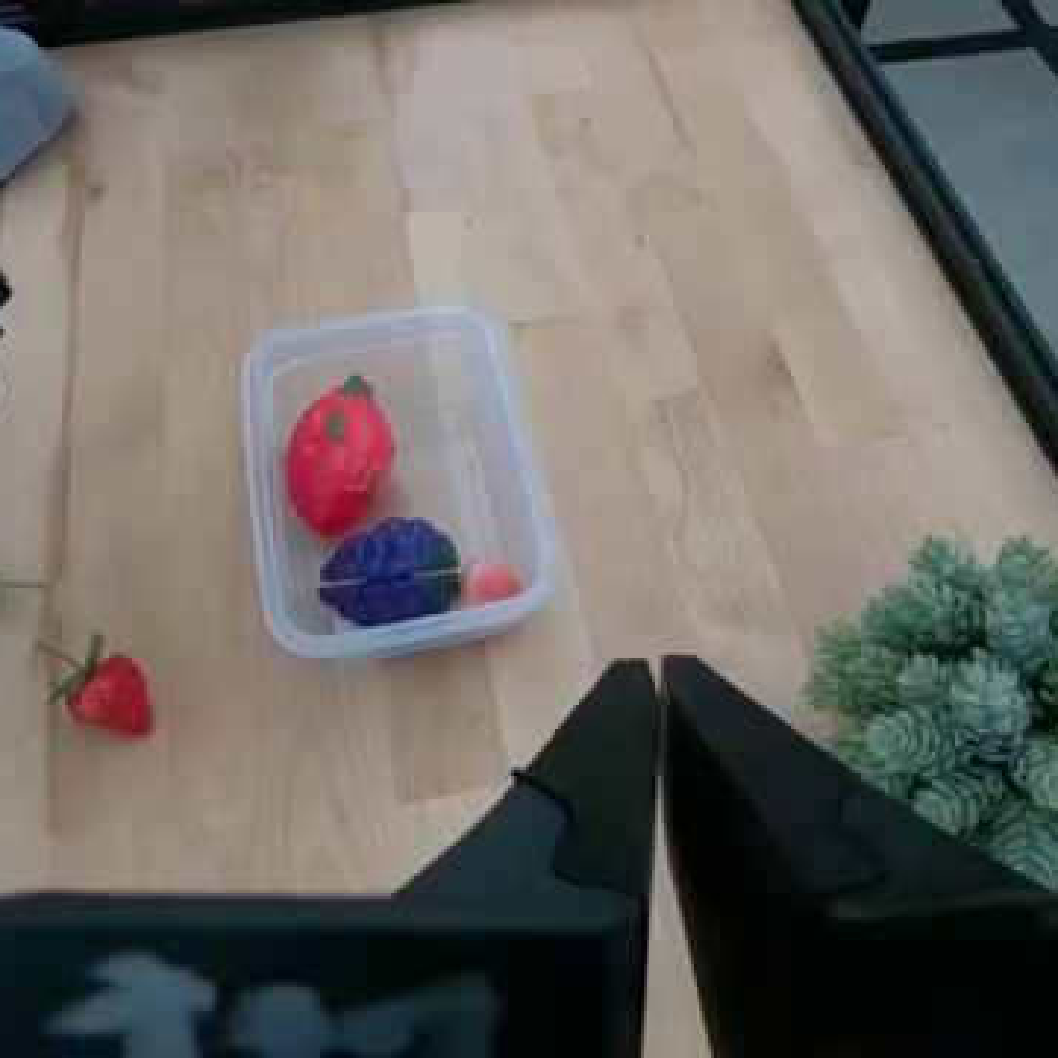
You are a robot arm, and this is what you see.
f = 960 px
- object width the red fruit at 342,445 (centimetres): 5.8
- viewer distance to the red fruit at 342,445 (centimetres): 42.7
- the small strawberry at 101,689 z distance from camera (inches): 15.3
